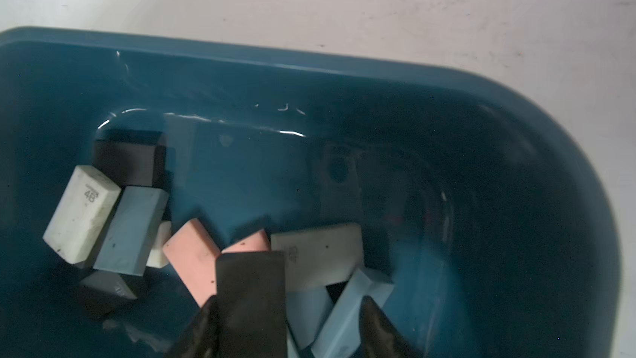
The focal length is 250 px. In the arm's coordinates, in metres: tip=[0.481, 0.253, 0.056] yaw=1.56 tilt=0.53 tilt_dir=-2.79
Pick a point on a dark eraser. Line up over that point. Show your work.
Dark eraser: at (251, 294)
Where the gripper would land: (287, 311)
Gap right in the picture ~ -0.010 m
Gap up in the picture ~ 0.010 m
Picture right, in the arm's axes = (cos(yaw), sin(yaw)) = (cos(1.56), sin(1.56)) = (0.011, 1.000)
Picture up, in the arm's axes = (-sin(yaw), cos(yaw)) = (-1.000, 0.011)
Move = gap right * picture right + gap up * picture up = -0.010 * (0.011, 1.000) + 0.010 * (-1.000, 0.011) = (-0.010, -0.010) m
New position = tip + move = (0.481, 0.253) + (-0.010, -0.010) = (0.471, 0.243) m
Length of the move = sqrt((-0.010)**2 + (-0.010)**2) = 0.014 m
Lined up before moving (within 0.02 m)? 0.014 < 0.02, so yes
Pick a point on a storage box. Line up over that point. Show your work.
Storage box: at (509, 217)
Where the gripper would land: (287, 311)
Gap right in the picture ~ 0.077 m
Gap up in the picture ~ 0.035 m
Picture right, in the arm's axes = (cos(yaw), sin(yaw)) = (cos(1.56), sin(1.56)) = (0.011, 1.000)
Picture up, in the arm's axes = (-sin(yaw), cos(yaw)) = (-1.000, 0.011)
Move = gap right * picture right + gap up * picture up = 0.077 * (0.011, 1.000) + 0.035 * (-1.000, 0.011) = (-0.034, 0.077) m
New position = tip + move = (0.481, 0.253) + (-0.034, 0.077) = (0.447, 0.330) m
Length of the move = sqrt((-0.034)**2 + 0.077**2) = 0.084 m
Lined up before moving (within 0.02 m)? 0.084 >= 0.02, so no
